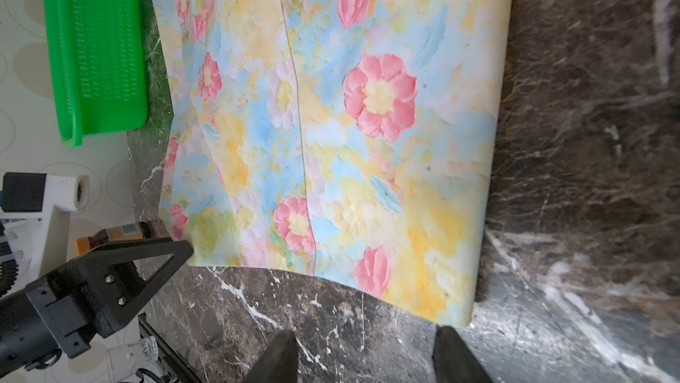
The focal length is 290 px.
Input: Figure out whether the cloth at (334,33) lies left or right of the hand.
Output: left
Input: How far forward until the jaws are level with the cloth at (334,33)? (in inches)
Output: 5.2 in
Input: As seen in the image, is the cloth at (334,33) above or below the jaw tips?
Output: above
